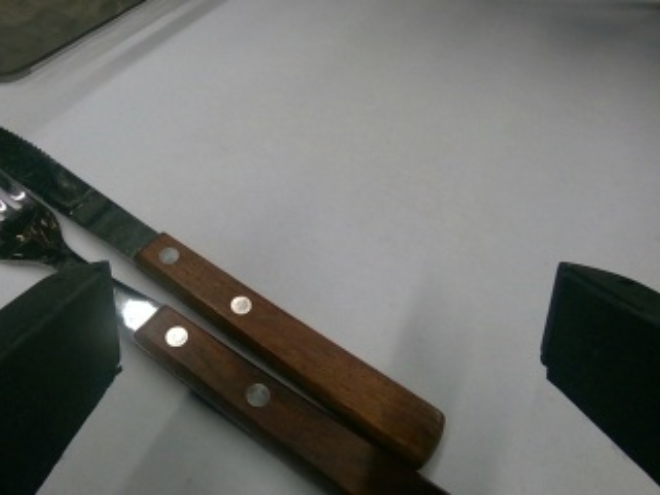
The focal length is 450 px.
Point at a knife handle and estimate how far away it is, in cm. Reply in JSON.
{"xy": [372, 403], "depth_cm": 11.2}
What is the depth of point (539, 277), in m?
0.155
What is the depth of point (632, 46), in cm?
26.8
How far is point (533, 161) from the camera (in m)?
0.192
